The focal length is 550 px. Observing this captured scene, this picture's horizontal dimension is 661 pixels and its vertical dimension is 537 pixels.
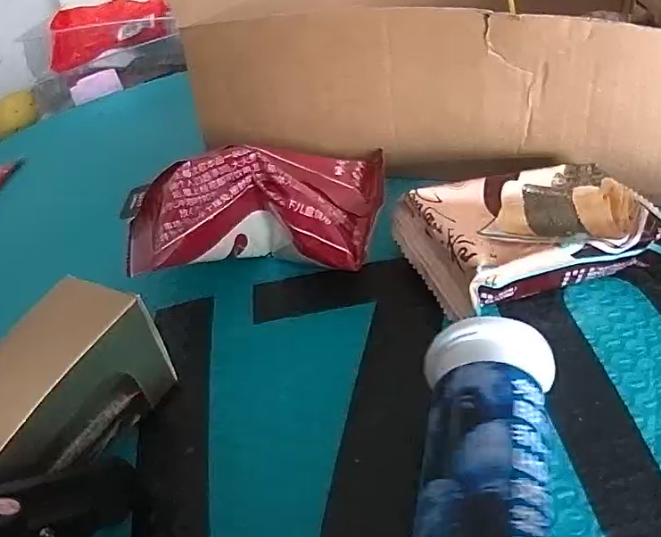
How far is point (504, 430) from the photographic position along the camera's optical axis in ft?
0.34

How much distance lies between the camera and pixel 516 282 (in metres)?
0.17

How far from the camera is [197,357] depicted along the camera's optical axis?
18.4 centimetres

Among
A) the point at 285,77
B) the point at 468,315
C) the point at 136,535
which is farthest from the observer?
the point at 285,77

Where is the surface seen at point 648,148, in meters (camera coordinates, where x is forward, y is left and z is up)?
(0.213, -0.136, 0.062)

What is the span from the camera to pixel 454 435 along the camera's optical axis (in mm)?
106

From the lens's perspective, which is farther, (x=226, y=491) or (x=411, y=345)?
(x=411, y=345)

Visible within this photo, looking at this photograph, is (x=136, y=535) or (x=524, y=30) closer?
(x=136, y=535)

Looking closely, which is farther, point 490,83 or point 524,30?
point 490,83

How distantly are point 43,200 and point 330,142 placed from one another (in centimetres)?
20.7

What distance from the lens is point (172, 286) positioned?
8.70 inches

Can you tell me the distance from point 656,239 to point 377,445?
126mm

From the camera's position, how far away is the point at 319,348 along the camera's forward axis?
178 millimetres

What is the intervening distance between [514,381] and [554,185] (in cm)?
11.6

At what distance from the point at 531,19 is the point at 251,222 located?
5.20 inches

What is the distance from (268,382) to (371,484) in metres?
0.05

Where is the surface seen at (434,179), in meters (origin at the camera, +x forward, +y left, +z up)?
(0.260, -0.048, 0.044)

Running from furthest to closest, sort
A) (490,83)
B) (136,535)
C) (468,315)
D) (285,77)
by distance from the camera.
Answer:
(285,77), (490,83), (468,315), (136,535)

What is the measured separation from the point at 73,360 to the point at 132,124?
32.6cm

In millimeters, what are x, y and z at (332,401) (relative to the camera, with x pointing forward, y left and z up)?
(159, 0, -39)

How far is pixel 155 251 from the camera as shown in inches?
7.15

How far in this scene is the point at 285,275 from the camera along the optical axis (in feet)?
0.70

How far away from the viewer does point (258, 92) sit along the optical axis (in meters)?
0.26
